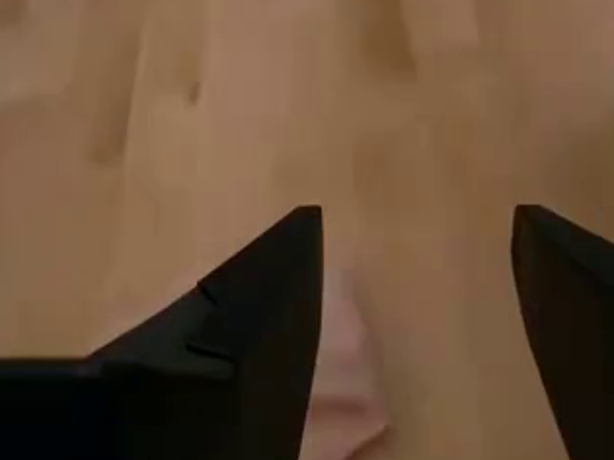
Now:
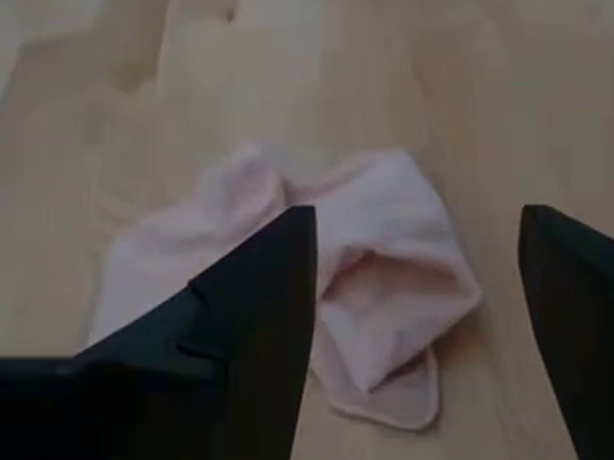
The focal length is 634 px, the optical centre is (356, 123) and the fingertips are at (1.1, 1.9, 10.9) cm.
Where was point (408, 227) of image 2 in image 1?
[334, 358]
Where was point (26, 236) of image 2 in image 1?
[14, 320]
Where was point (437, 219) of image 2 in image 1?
[358, 350]
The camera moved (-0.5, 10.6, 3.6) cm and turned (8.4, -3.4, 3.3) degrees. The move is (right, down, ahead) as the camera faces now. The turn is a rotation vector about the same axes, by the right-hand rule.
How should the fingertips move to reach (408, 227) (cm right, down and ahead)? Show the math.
Match in image 1: (334, 358)
Lens distortion: small
With the camera's turn undone = (334, 358) rotated by (-8.4, 3.4, -3.3) degrees = (389, 471)
Disparity in y = 471 − 227 = 244 px
Pixels from centre = 471 − 123 = 348 px
Depth = (focal length × move down − pixels from centre × move ahead) ÷ disparity = (634 × 10.6 − 348 × 3.6) ÷ 244 = (6720.4 − 1252.8) ÷ 244 = 5467.6 ÷ 244 = 22.4 cm
Right of the camera = (x − centre x) × depth ÷ focal length = (408 − 356) × 22.4 ÷ 634 = 1.8 cm
Down from the camera = (y − centre y) × depth ÷ focal length = (227 − 123) × 22.4 ÷ 634 = 3.7 cm
From the fingertips = (right, down, depth) − fingertips = (1.8, 3.7, 22.4) − (1.1, 1.9, 10.9) = (0.7, 1.8, 11.5) cm
Between the fingers? no
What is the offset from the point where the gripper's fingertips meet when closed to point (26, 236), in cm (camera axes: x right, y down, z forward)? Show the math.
Match in image 1: (14, 320)
Lens distortion: small
With the camera's turn undone = (14, 320) rotated by (-8.4, 3.4, -3.3) degrees = (57, 439)
Disparity in y = 439 − 236 = 203 px
Pixels from centre = 439 − 123 = 316 px
Depth = (focal length × move down − pixels from centre × move ahead) ÷ disparity = (634 × 10.6 − 316 × 3.6) ÷ 203 = (6720.4 − 1137.6) ÷ 203 = 5582.8 ÷ 203 = 27.5 cm
Right of the camera ≈ -14.5 cm
Down from the camera ≈ 4.9 cm
From the fingertips = (right, down, depth) − fingertips = (-14.5, 4.9, 27.5) − (1.1, 1.9, 10.9) = (-15.6, 3.0, 16.6) cm
Between the fingers? no
